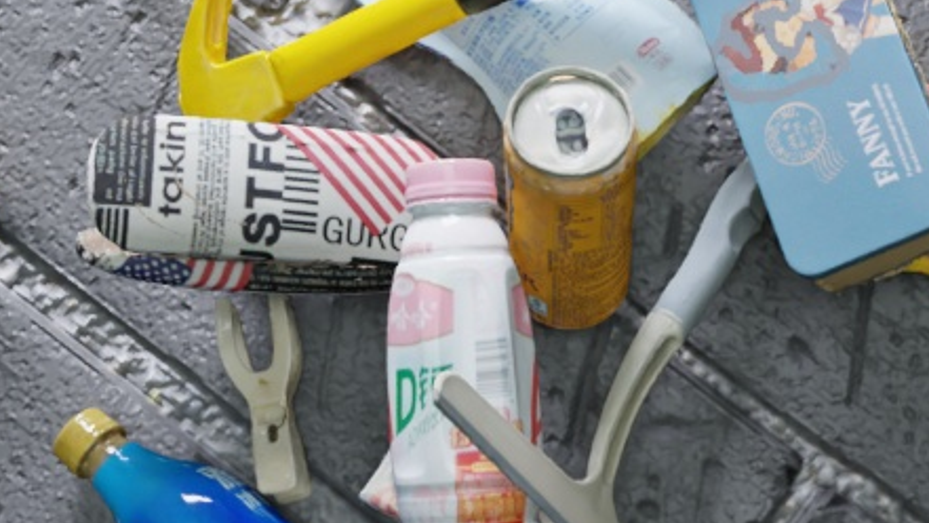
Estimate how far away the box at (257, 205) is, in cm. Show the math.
Opposite edges: (84, 189), (405, 221)
Physical size ≈ 14.8 cm
Apparent size = √((405 - 84)² + (221 - 189)²) = 323 px
Focal length ≈ 1930 px
Depth = focal length × physical size / apparent size = 1930 × 14.8 / 323 = 88.4 cm
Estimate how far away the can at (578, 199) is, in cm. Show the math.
Opposite edges: (569, 68), (569, 330)
Physical size ≈ 11.9 cm
Apparent size = 330 - 68 = 262 px
Depth = focal length × physical size / apparent size = 1930 × 11.9 / 262 = 87.7 cm
